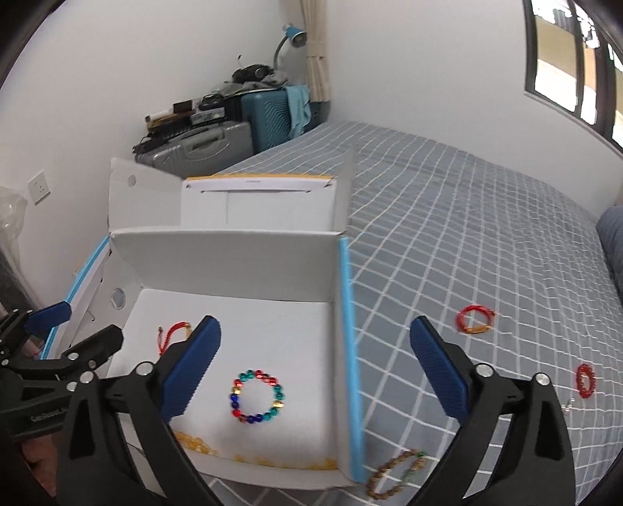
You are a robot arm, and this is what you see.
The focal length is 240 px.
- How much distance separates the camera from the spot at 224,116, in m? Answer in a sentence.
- In camera coordinates, the spot at 224,116 has a depth of 0.789 m.
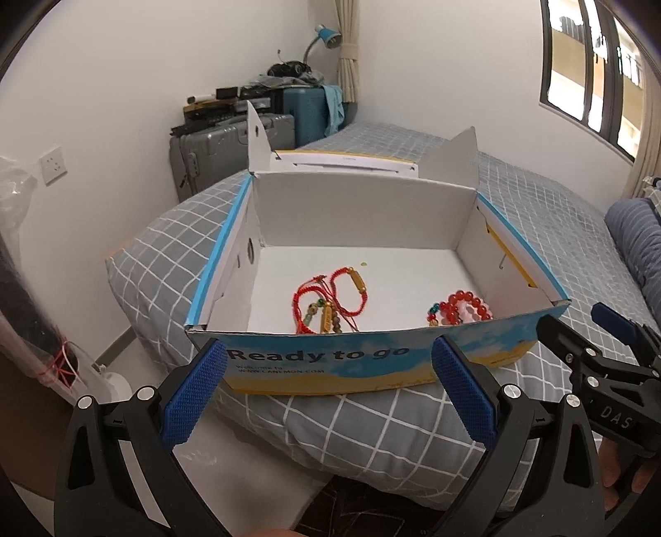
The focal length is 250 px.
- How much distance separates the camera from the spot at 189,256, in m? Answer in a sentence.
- In camera coordinates, the spot at 189,256 has a depth of 0.351 m.
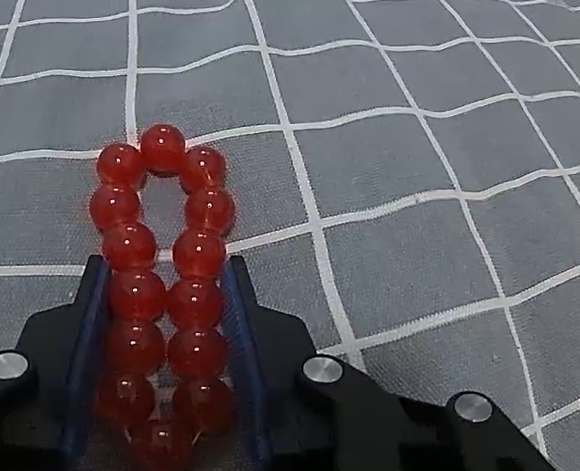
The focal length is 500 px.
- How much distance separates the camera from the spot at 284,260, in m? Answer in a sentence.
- In camera coordinates, the spot at 284,260 has a depth of 0.133 m.
